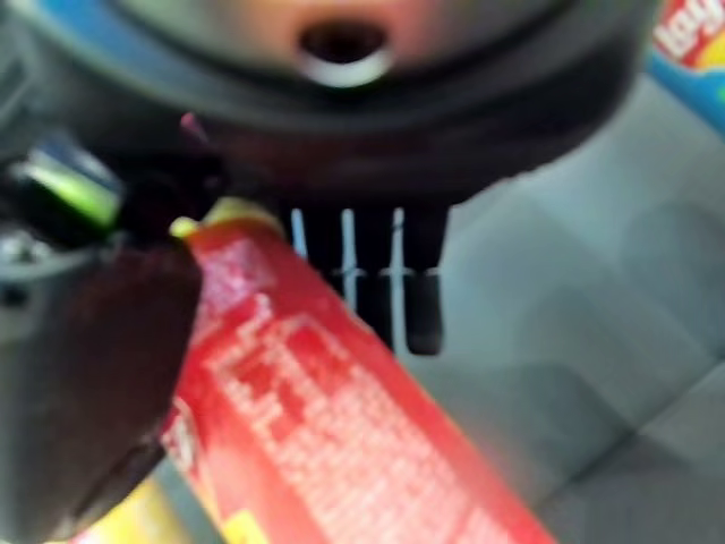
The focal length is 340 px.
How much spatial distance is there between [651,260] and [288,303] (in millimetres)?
260

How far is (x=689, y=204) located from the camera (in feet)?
0.759

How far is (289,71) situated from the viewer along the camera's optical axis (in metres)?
0.045

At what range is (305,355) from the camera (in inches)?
3.41

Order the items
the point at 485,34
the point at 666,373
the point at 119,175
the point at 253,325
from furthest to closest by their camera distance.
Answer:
the point at 666,373 → the point at 253,325 → the point at 119,175 → the point at 485,34

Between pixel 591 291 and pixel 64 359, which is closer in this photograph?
pixel 64 359

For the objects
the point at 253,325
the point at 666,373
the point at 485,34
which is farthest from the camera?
the point at 666,373

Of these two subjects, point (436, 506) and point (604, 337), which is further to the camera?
point (604, 337)

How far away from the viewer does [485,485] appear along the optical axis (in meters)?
0.083

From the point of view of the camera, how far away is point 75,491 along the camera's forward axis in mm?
70

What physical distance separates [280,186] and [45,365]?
2.04 inches

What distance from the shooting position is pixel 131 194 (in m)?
0.061

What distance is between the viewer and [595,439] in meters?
0.223

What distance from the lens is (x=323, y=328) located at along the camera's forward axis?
9.0cm

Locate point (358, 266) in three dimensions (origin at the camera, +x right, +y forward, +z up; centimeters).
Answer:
(-0.1, 12.3, 0.6)

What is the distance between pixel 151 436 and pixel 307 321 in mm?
47

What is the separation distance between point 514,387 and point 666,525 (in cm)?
10.0

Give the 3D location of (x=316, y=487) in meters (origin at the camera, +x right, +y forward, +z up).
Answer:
(-0.010, 0.080, -0.048)

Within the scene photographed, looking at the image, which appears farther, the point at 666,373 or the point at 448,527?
the point at 666,373

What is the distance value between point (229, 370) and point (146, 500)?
15.1 cm

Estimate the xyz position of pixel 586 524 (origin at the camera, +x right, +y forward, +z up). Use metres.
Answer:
(0.127, 0.192, -0.136)

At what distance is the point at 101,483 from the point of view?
0.077 meters

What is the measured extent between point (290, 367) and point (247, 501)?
33 mm
